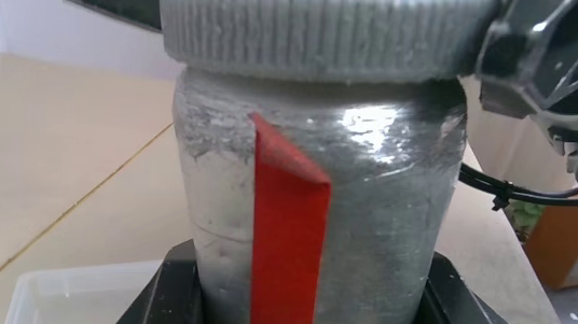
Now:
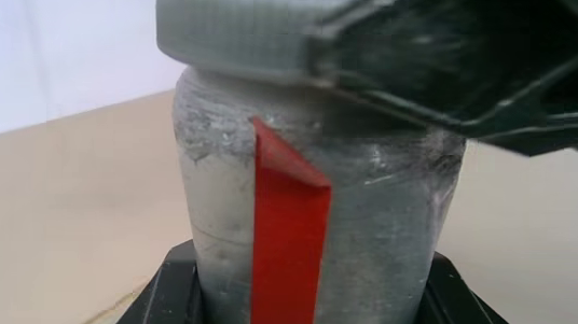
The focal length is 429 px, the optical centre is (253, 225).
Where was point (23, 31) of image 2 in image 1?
out of view
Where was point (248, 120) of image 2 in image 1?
moved
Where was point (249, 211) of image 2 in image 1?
moved
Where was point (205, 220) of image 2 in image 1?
moved
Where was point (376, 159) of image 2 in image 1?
moved
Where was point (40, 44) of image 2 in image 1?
out of view
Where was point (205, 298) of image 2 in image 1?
on the gripper
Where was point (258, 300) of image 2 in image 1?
on the gripper
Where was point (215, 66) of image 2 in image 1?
moved
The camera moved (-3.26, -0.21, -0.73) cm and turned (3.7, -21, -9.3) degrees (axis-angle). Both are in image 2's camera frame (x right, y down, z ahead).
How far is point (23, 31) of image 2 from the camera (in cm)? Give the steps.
Match in image 1: out of view, so can't triangulate
Estimated depth ≈ 54.3 cm
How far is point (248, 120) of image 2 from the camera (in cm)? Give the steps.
Match in image 1: it moved, so can't triangulate
Estimated depth ≈ 5.6 cm
